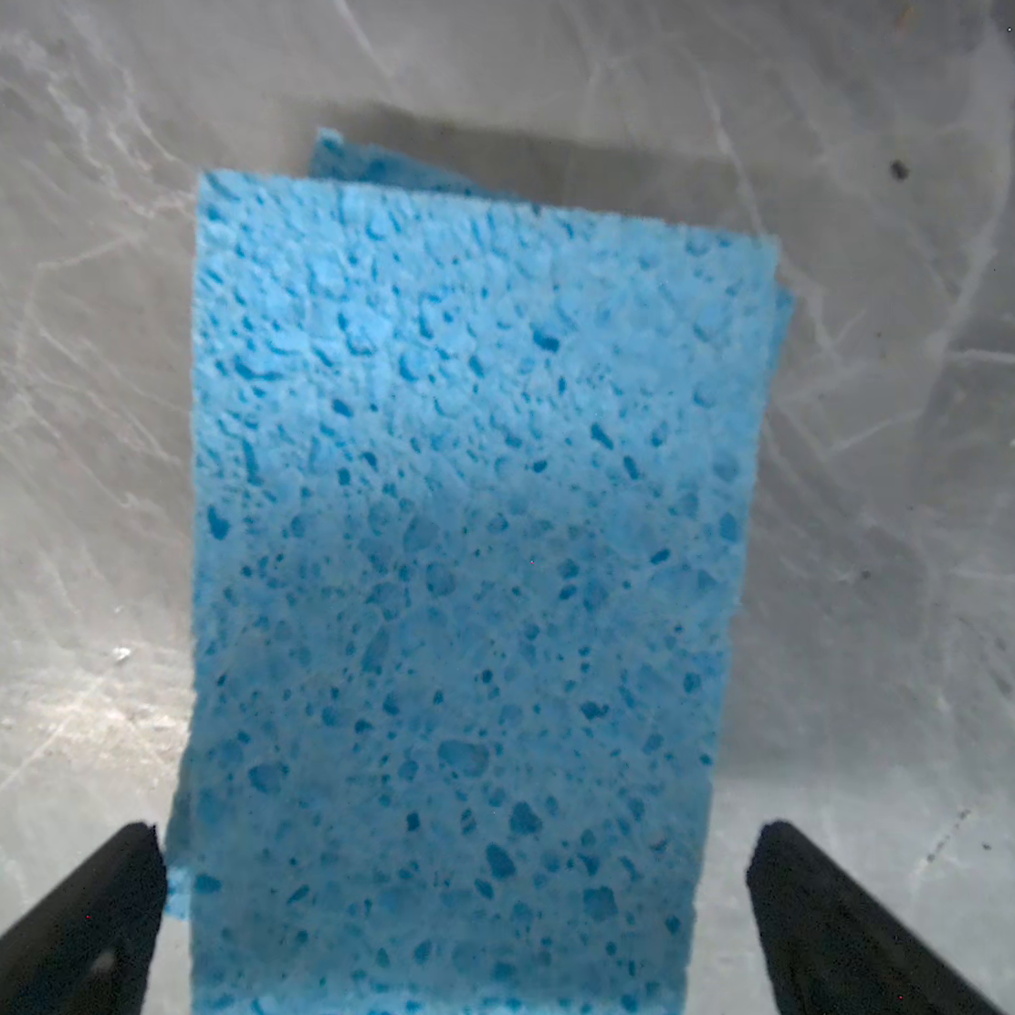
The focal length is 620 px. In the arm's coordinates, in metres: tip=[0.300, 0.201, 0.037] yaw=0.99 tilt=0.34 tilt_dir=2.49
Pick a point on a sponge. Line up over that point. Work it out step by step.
Sponge: at (462, 544)
Going straight down, the gripper lands at: (459, 856)
Error right in the image ≈ 0.000 m
Error up in the image ≈ 0.046 m
Image right, in the arm's axes = (cos(yaw), sin(yaw)) = (cos(0.99), sin(0.99)) = (0.549, 0.836)
Image up, in the arm's axes = (-sin(yaw), cos(yaw)) = (-0.836, 0.549)
Move = error right × image right + error up × image up = 0.000 × (0.549, 0.836) + 0.046 × (-0.836, 0.549) = (-0.038, 0.025) m
Goal = tip + move = (0.300, 0.201) + (-0.038, 0.025) = (0.262, 0.226) m
Length of the move = √((-0.038)² + 0.025²) = 0.045 m
Lined up before the move (within 0.02 m)? 0.045 ≥ 0.02, so no
